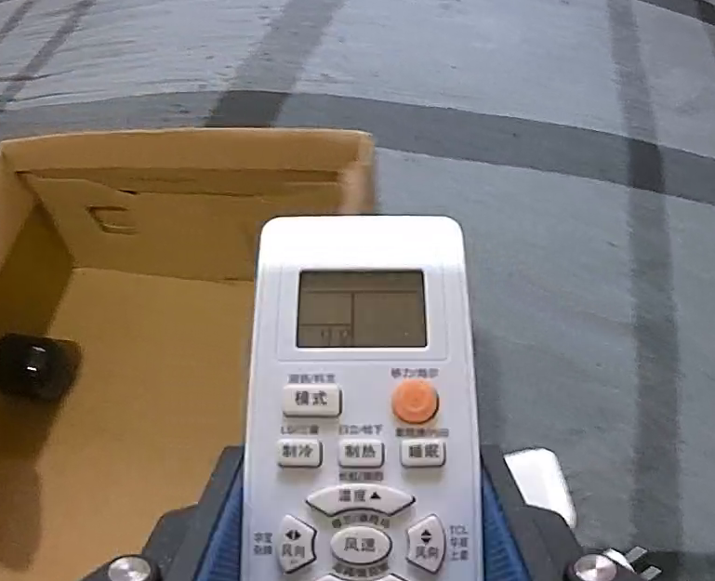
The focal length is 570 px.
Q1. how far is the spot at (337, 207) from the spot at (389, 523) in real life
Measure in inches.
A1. 7.7 inches.

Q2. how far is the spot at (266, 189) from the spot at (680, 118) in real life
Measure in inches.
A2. 13.9 inches.

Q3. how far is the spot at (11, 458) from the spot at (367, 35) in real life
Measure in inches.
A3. 17.3 inches.

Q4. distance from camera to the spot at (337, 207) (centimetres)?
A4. 27.8 centimetres.

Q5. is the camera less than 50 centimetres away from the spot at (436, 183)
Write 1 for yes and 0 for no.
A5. 1

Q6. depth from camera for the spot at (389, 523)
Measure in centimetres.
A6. 10.3 centimetres.

